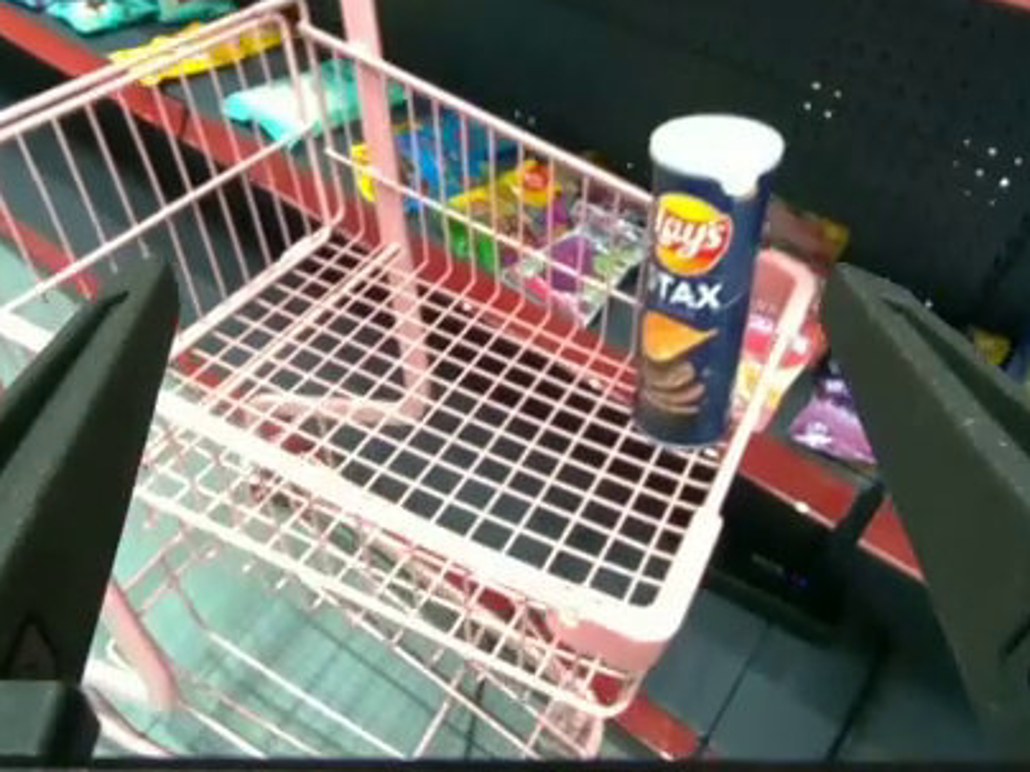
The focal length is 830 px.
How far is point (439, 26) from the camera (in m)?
1.04
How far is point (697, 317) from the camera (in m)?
0.48
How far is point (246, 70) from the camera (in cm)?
109.5
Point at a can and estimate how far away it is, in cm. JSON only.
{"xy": [717, 151], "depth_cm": 44.1}
